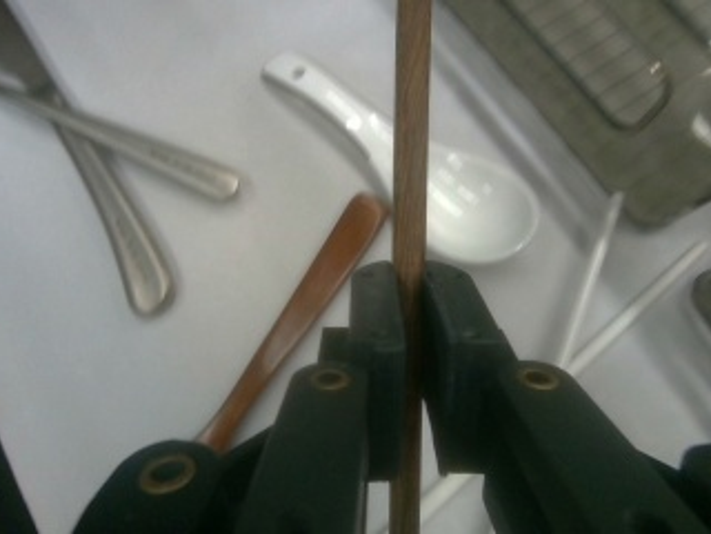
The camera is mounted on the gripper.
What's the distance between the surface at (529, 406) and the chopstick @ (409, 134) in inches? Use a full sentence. The Euclidean distance from the surface at (529, 406) to the chopstick @ (409, 134) measures 2.2 inches.
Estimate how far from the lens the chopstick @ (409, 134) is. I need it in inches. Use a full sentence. The chopstick @ (409, 134) has a depth from the camera of 3.8 inches.
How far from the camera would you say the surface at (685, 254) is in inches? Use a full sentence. In camera coordinates, the surface at (685, 254) has a depth of 7.4 inches.
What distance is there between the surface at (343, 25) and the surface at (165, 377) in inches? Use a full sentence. The estimated distance from the surface at (165, 377) to the surface at (343, 25) is 6.6 inches.
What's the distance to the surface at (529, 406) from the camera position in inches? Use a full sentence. Relative to the camera, the surface at (529, 406) sits at a depth of 2.5 inches.
